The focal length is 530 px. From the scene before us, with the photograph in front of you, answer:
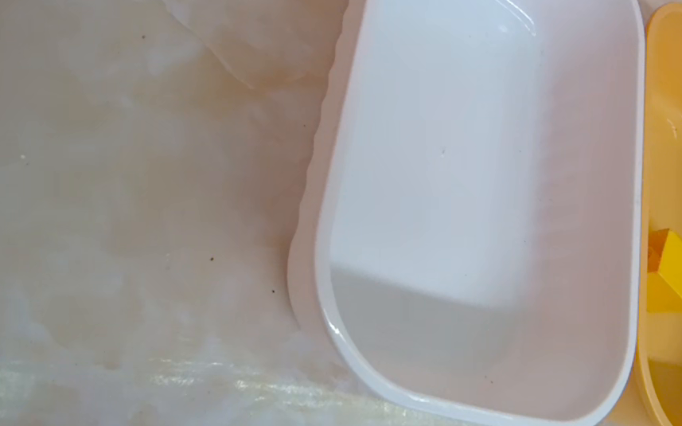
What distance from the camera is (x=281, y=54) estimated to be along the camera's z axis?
0.26 meters

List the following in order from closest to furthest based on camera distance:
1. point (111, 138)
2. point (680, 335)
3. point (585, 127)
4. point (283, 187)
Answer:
point (111, 138)
point (283, 187)
point (585, 127)
point (680, 335)

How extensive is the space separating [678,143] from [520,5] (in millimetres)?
174

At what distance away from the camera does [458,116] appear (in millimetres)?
292

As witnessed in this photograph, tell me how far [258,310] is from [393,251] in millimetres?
70

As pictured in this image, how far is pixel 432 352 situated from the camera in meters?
0.26

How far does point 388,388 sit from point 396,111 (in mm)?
143

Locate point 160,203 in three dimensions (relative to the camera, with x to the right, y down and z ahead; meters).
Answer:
(-0.069, -0.004, 0.226)

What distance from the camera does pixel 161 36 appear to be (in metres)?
0.24

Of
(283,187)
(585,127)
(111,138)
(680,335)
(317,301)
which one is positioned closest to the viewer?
(317,301)

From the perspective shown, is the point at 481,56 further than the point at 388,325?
Yes

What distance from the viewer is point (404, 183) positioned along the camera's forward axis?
0.27 metres

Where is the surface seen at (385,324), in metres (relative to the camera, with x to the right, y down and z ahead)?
(0.023, 0.049, 0.254)

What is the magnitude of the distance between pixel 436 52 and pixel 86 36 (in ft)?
0.55

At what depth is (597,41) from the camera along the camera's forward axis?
0.969 ft

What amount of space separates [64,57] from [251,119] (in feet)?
0.24

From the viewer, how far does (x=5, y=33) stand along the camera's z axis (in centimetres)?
21.5

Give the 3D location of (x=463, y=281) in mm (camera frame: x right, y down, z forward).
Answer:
(66, 33, 275)

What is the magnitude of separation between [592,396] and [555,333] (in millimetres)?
48

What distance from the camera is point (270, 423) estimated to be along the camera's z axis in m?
0.23

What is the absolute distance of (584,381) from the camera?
235mm

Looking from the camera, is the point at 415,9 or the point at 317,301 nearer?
the point at 317,301
